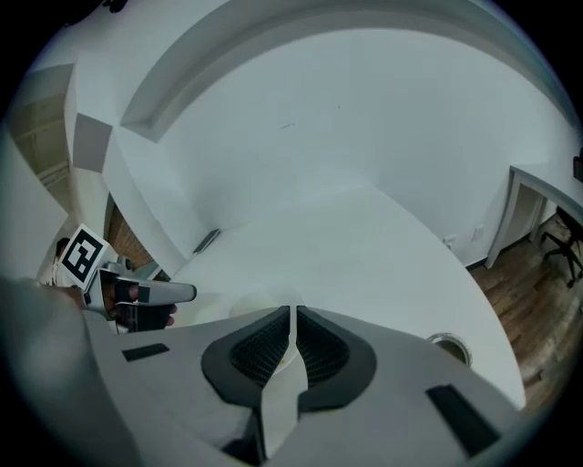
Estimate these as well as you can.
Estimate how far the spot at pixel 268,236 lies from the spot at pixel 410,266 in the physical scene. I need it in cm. I'd say 35 cm.
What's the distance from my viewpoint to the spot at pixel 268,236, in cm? About 41 cm from the camera.
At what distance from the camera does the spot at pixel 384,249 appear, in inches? It's 8 in away.
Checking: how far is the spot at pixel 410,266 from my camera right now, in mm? Looks like 163 mm.
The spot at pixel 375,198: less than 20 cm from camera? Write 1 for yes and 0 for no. 0
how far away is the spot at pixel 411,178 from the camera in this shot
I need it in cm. I'd estimate 39 cm.
